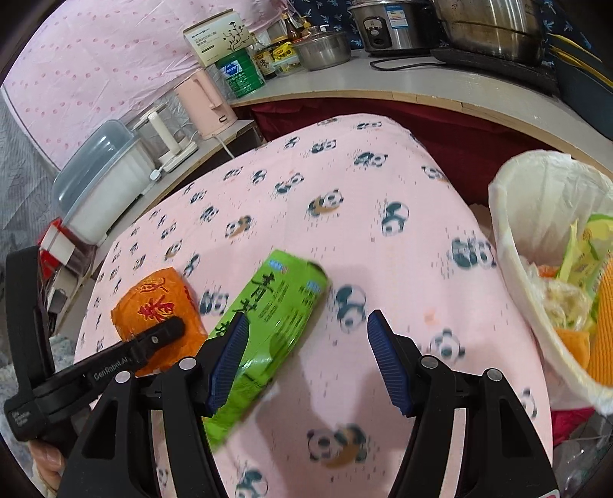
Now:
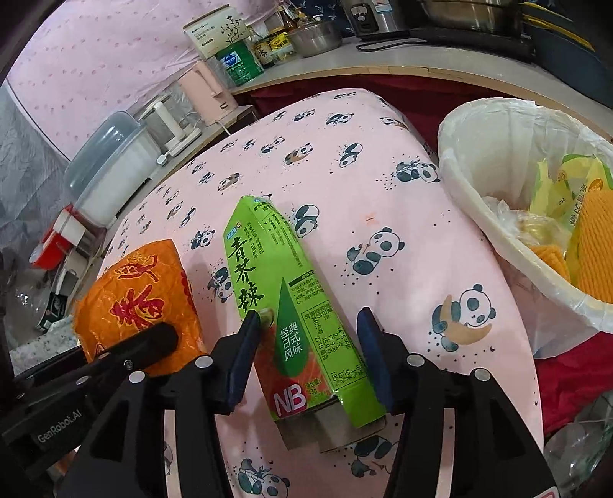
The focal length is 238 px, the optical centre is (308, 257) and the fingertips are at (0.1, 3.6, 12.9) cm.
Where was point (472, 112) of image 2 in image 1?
[518, 167]
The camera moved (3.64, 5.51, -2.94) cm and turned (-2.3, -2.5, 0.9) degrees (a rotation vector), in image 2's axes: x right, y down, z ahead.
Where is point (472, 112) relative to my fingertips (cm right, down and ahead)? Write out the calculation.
In image 1: (518, 167)
Lens distortion: too large to triangulate
Estimated depth ~ 15.9 cm
Right of the camera ~ 16.2 cm
Down from the camera ~ -14.4 cm
From the fingertips = (right, down, depth) - fingertips = (16.2, -14.4, 15.9) - (0.1, 3.6, 12.9) = (16.1, -18.0, 3.0) cm
Between the fingers? no
